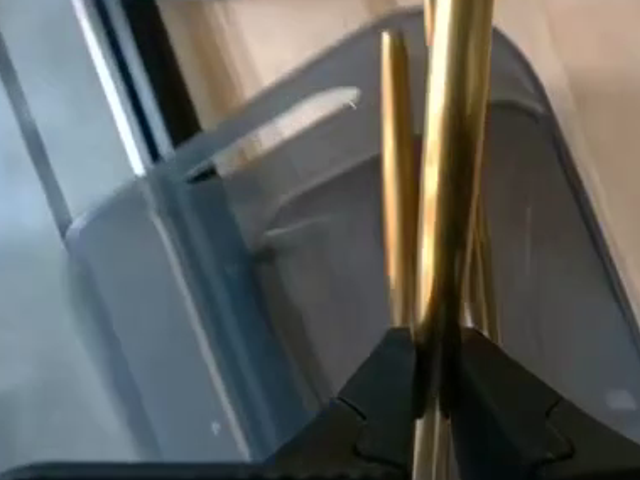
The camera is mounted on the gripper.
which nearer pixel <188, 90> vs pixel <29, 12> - pixel <188, 90>
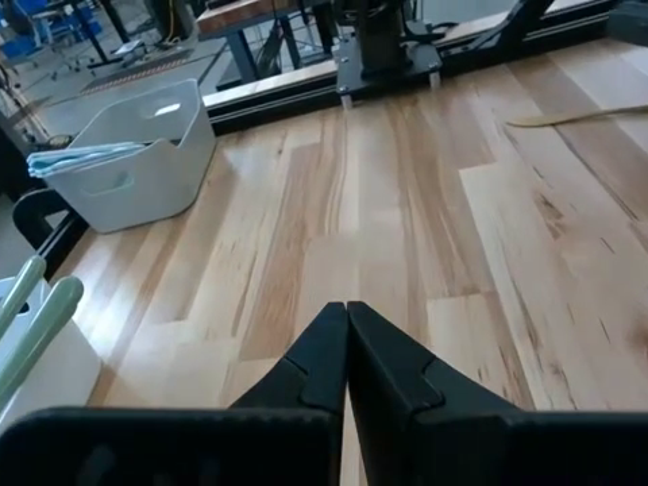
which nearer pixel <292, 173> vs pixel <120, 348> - pixel <120, 348>
